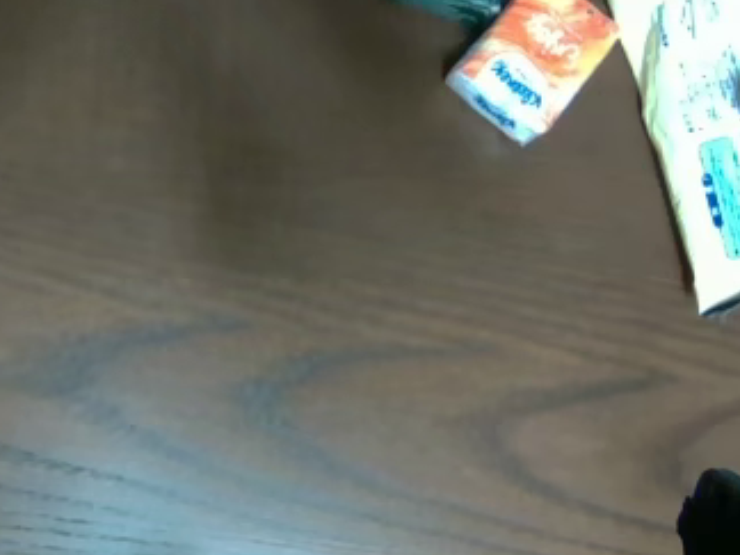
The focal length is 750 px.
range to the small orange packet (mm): 356
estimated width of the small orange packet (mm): 52
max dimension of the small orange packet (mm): 75
